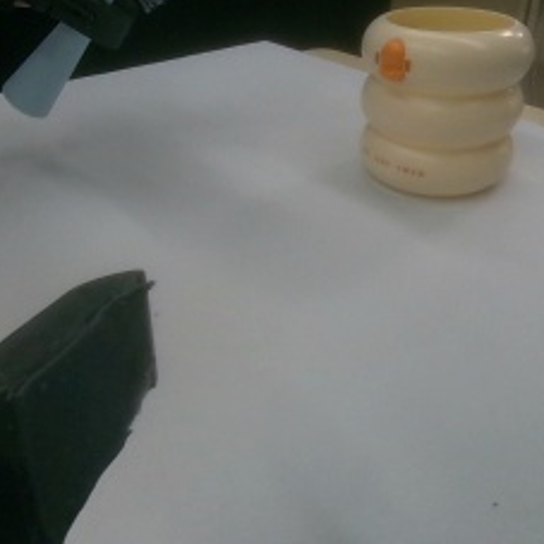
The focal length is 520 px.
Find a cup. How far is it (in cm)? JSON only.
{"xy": [446, 56], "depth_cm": 27.9}
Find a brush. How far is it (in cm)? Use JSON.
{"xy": [34, 85], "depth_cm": 33.2}
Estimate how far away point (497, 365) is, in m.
0.216
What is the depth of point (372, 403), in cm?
20.0
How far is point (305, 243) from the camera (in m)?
0.288
